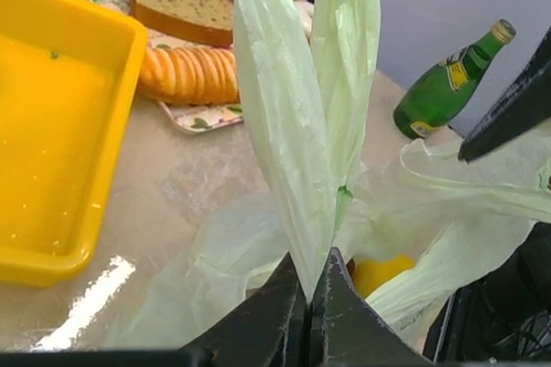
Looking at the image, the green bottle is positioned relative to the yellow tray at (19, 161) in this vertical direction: up.
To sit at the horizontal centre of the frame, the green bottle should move left.
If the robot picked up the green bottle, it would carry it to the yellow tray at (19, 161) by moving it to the left in the frame.
